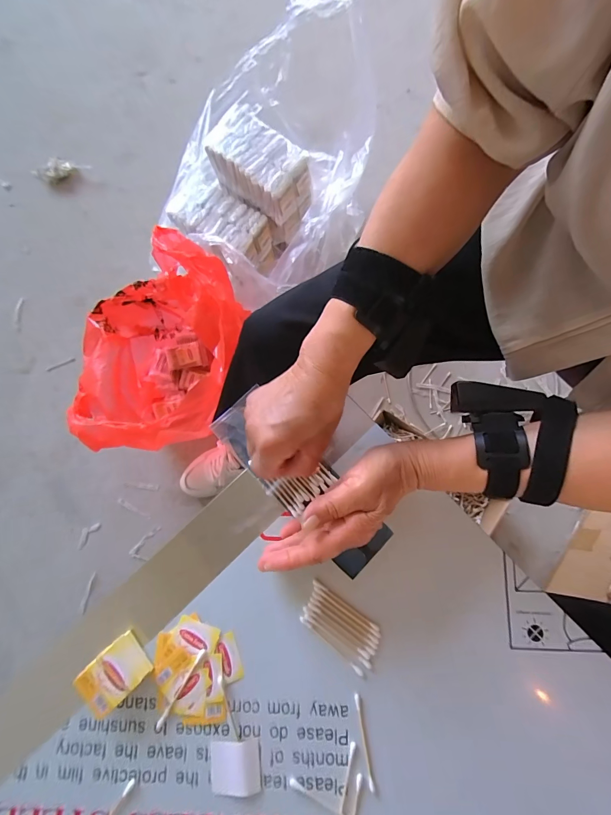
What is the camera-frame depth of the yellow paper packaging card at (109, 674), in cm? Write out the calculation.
Edges: (142, 646), (85, 704)
True span across the line of sight ≈ 7.2 cm
Apparent span = sqrt((142 - 85)^2 + (704 - 646)^2) = 81 px
Focal length ≈ 350 px
Depth = focal length * true span / apparent span = 350 * 7.2 / 81 = 31.1 cm
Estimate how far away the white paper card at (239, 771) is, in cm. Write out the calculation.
Edges: (235, 741), (235, 798)
True span across the line of sight ≈ 4.9 cm
Apparent span = 798 - 741 = 57 px
Depth = focal length * true span / apparent span = 350 * 4.9 / 57 = 30.1 cm
